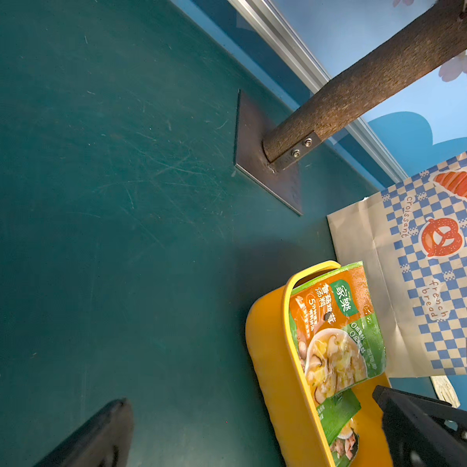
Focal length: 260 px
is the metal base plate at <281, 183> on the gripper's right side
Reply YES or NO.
YES
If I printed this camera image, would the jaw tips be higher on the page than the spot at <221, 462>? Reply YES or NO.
YES
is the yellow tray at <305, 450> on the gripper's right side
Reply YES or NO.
YES
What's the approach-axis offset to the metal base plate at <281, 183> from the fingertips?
31.5 cm
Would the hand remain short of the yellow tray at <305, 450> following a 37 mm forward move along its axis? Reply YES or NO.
YES
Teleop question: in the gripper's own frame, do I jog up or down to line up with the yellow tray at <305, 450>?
down
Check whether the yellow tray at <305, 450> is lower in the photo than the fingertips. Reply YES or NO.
YES
